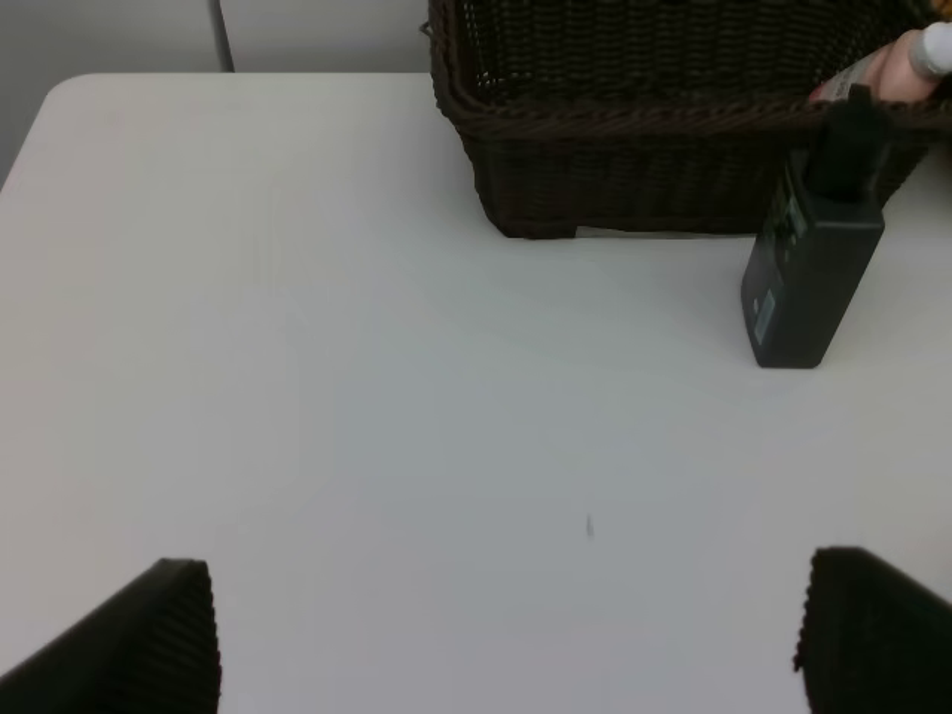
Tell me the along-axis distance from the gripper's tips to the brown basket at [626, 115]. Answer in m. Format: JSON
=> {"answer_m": 0.366}
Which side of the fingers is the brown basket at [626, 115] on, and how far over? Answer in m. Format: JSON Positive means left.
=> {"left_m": -0.071}
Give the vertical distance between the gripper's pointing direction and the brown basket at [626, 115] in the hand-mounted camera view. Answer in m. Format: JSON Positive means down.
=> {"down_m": -0.012}
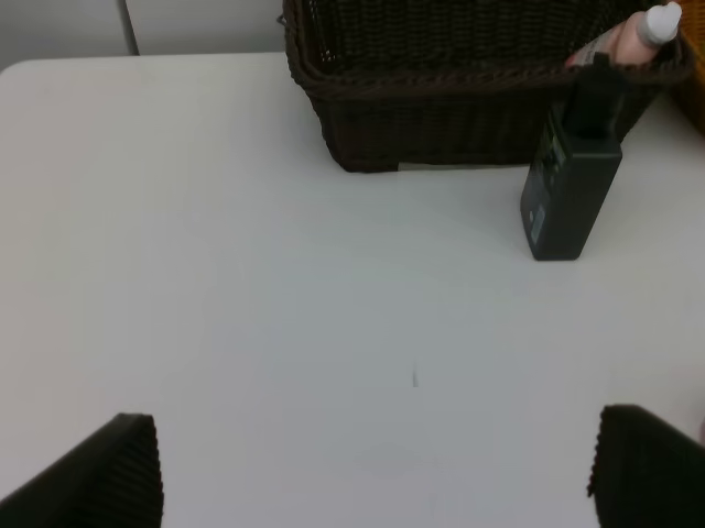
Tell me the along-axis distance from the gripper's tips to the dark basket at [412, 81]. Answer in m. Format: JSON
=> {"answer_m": 0.366}
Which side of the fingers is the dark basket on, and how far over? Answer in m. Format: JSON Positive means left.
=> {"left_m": -0.036}
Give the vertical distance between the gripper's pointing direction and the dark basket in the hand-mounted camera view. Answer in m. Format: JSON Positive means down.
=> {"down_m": -0.014}
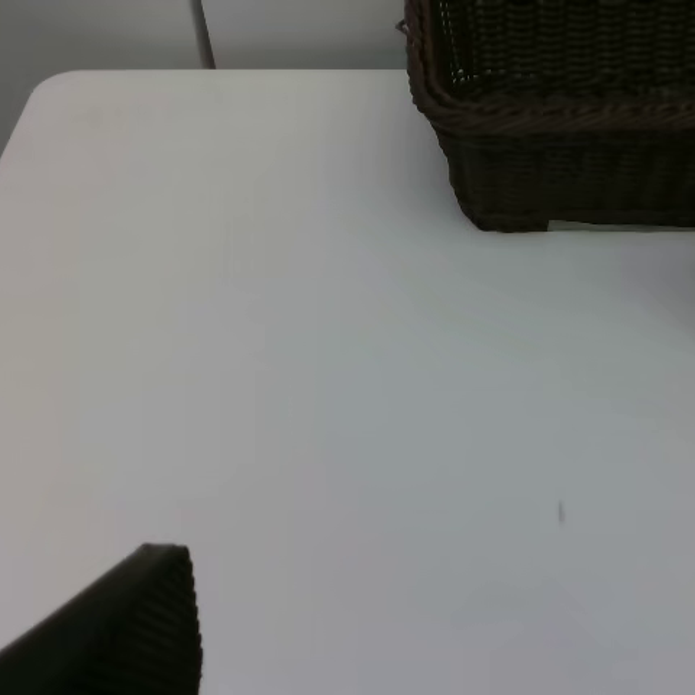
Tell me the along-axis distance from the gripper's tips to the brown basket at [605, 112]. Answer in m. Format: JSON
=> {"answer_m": 0.366}
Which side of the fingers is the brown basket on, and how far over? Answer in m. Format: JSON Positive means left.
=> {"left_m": -0.075}
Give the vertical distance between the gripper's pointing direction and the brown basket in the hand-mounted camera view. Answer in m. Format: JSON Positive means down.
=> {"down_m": -0.012}
